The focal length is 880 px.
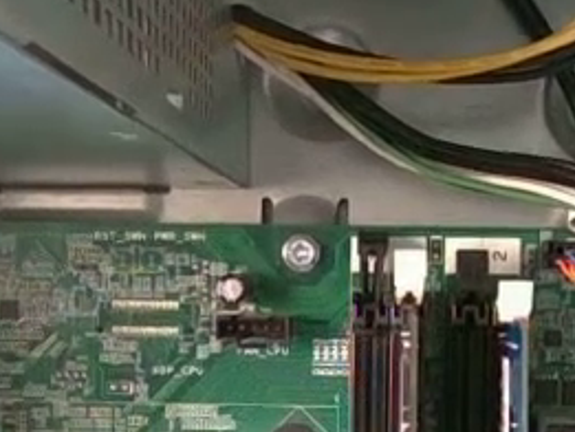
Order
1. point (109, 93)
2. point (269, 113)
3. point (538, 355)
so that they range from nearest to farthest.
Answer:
point (109, 93) < point (538, 355) < point (269, 113)

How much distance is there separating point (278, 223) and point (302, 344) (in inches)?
1.14

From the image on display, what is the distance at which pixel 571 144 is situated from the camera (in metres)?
0.196

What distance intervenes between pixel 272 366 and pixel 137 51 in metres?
0.094

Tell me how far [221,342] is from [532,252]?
0.070 meters

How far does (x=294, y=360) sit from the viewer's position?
0.626ft

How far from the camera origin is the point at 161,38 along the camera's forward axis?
128 millimetres

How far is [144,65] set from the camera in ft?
0.389

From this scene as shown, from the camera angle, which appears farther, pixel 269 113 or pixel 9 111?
pixel 269 113

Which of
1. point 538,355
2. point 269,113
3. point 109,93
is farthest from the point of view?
point 269,113

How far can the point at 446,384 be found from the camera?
0.172m

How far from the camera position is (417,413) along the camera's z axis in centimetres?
16.9

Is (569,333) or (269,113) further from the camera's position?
(269,113)

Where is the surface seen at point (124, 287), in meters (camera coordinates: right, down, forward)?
(-0.036, 0.016, 0.197)

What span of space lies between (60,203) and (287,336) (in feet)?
0.197

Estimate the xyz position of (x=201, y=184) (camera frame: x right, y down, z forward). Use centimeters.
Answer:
(-1.9, -0.7, 20.0)

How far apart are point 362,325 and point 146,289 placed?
0.161ft

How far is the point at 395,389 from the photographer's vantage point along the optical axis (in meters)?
0.171

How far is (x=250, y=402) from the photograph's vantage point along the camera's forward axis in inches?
7.52

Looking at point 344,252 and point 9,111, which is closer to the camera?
point 9,111

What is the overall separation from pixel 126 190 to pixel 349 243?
2.04 inches

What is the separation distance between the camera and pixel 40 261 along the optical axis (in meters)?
0.199

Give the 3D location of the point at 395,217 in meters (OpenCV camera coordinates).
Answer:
(0.025, 0.000, 0.198)
